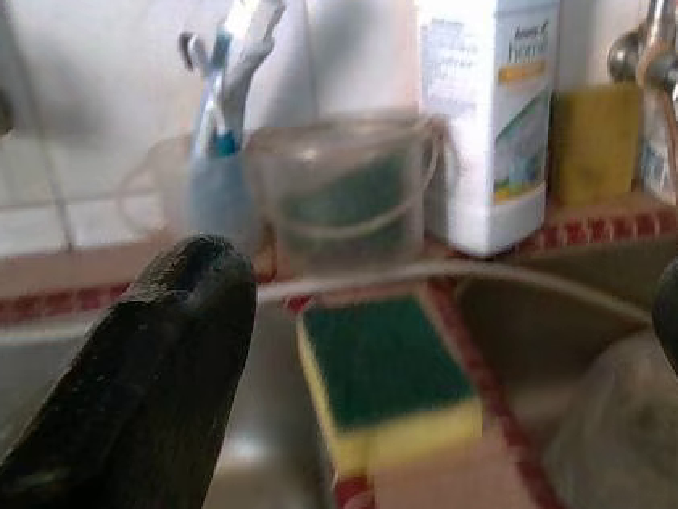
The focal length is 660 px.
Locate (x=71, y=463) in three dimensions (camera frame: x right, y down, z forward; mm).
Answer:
(-23, 18, 59)

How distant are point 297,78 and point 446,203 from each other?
0.459 ft

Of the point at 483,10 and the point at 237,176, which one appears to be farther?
the point at 237,176

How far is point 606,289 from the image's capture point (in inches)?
18.69

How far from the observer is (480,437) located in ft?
0.965

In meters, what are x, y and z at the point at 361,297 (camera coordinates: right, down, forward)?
(0.015, 0.026, 0.403)

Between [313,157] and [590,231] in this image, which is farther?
[590,231]

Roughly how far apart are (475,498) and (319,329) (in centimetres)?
11.6

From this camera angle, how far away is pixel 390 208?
0.394 metres

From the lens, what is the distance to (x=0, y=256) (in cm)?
49.9

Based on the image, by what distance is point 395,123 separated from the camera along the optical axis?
1.451 ft

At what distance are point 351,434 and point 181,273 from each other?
0.686 ft

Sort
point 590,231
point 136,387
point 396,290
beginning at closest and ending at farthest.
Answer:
point 136,387
point 396,290
point 590,231

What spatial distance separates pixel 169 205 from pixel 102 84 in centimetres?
9.6

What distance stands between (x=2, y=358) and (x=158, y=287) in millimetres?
402

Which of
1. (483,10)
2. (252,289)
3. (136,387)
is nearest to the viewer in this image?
(136,387)

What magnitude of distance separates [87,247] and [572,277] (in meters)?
0.359

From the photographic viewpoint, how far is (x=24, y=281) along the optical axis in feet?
1.535

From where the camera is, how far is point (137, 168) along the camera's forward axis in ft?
1.580

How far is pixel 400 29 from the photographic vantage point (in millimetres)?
456

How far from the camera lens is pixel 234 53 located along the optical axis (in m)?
0.374

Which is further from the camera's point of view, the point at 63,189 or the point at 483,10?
the point at 63,189

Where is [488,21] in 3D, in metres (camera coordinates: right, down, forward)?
(0.087, -0.135, 0.364)
